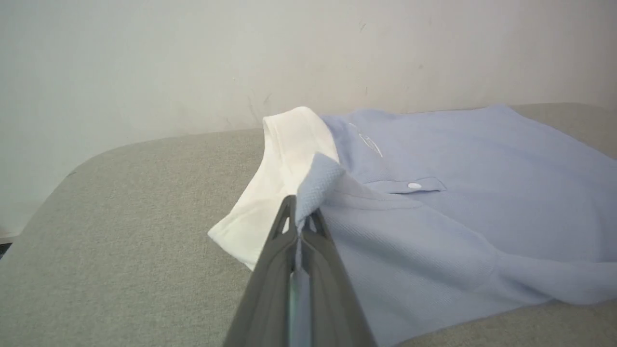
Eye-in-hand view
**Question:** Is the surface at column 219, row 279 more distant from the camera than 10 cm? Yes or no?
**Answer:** yes

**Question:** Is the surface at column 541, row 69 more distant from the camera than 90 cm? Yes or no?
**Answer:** no

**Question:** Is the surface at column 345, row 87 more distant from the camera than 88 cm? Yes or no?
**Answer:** no

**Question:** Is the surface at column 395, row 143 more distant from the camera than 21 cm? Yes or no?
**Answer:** yes

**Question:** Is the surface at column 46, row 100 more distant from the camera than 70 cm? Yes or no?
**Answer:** no

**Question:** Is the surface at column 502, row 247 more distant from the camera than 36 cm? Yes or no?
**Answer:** no

